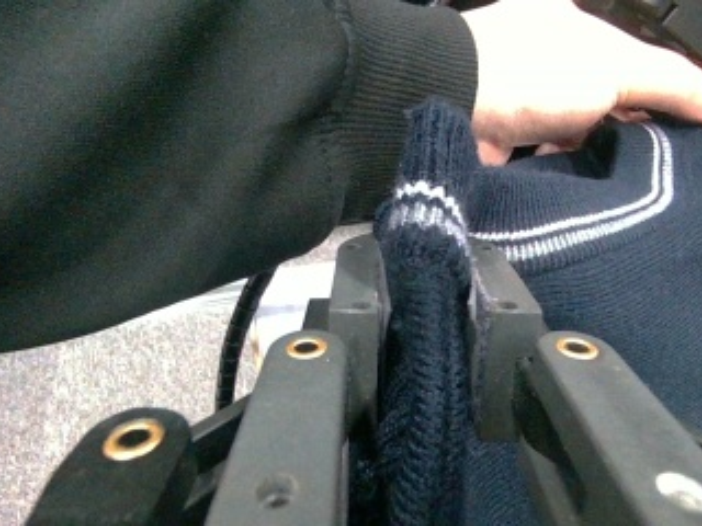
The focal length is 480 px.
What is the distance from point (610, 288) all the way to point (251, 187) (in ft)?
0.393

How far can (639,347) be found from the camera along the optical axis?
0.500ft

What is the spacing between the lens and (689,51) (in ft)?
0.582

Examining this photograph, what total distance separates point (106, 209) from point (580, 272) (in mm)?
142

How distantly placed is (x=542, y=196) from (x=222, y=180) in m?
0.107

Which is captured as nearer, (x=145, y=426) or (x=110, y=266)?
(x=145, y=426)

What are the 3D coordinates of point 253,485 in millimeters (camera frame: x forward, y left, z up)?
(51, 10, -24)

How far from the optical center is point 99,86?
0.109 m

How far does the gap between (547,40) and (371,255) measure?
12.5cm

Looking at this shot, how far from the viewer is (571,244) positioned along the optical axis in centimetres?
15.5

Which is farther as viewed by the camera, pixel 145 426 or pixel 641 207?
pixel 641 207

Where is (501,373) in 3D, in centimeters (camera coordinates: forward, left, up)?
(8.3, -2.7, -2.0)

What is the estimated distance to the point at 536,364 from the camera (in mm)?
73

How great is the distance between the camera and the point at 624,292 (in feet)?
0.507

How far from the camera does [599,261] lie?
155 mm

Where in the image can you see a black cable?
[233,345]

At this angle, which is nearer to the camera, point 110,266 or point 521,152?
point 110,266

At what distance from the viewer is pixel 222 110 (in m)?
0.129
